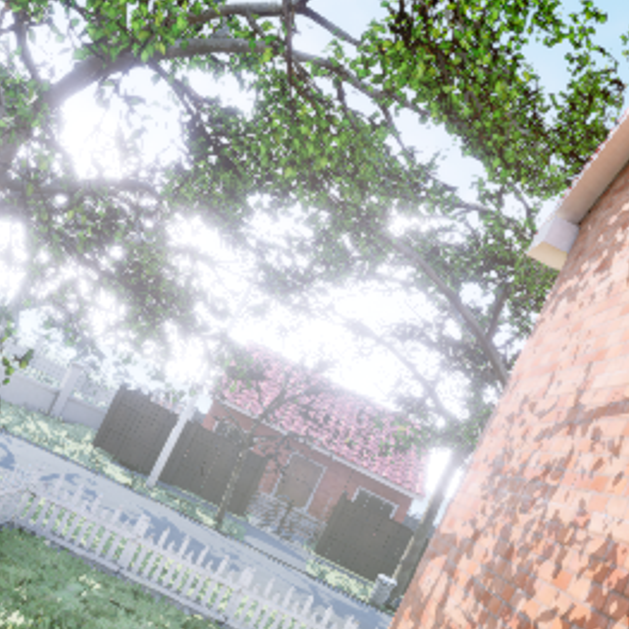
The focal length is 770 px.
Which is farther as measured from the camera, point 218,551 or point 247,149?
point 218,551

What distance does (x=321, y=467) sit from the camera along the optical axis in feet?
111

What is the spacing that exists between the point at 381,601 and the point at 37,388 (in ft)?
52.8

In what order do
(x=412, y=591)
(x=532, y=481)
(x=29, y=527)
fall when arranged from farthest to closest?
(x=29, y=527) > (x=412, y=591) > (x=532, y=481)

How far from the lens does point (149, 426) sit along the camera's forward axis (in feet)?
92.7

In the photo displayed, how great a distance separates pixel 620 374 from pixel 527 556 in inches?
54.6

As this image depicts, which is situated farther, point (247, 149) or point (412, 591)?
point (247, 149)

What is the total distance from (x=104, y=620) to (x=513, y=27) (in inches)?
438

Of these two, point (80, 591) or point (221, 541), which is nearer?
point (80, 591)

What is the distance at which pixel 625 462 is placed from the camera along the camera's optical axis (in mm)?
4342

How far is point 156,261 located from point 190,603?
5.79 metres

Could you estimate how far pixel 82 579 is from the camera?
37.8 ft

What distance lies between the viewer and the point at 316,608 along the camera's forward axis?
19.0 meters

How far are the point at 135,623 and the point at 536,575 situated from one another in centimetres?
761

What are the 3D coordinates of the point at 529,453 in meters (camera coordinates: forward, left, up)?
(6.09, -1.76, -1.16)

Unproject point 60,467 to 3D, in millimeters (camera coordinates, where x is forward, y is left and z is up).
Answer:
(21650, 7216, -4475)

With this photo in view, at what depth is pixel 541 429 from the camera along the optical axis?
6.12 m

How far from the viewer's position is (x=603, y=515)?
4.25 metres

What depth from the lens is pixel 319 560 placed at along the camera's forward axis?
2695cm

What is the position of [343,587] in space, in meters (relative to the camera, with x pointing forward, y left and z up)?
(24.30, -0.96, -9.08)

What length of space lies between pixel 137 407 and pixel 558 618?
25558 mm

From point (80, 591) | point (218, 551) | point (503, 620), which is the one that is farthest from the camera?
point (218, 551)

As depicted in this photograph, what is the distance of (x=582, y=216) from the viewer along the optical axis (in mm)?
8378
